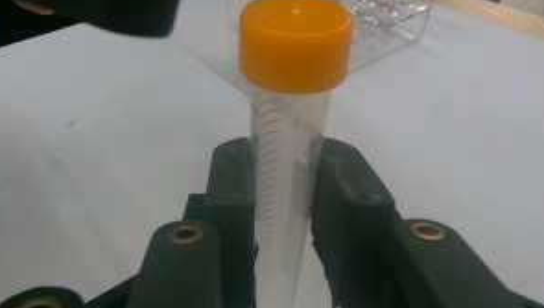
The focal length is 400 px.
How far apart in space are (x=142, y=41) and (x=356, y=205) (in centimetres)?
34.3

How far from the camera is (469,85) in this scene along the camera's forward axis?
0.317m

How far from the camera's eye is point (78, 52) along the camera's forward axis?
35.3 centimetres

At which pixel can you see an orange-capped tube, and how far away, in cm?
(288,141), 8.1 cm

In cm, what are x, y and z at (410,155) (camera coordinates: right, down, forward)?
(8.7, 0.2, 25.8)

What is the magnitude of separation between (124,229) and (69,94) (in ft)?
0.487

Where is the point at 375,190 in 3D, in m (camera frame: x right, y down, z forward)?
(0.020, 0.007, 0.078)

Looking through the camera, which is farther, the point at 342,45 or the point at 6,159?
the point at 6,159

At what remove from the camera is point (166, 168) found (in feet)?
0.811

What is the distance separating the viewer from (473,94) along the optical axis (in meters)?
0.308

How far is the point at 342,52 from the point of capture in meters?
0.070

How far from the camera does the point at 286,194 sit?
8.9cm

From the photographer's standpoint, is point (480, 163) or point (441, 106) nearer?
point (480, 163)

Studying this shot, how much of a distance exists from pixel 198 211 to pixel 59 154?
0.698 feet

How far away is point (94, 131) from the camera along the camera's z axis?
0.898ft

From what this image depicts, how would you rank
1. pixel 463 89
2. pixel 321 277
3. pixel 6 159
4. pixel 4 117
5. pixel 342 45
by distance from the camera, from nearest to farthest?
pixel 342 45
pixel 321 277
pixel 6 159
pixel 4 117
pixel 463 89

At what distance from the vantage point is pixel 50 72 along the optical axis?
1.079ft

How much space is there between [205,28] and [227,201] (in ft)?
1.128
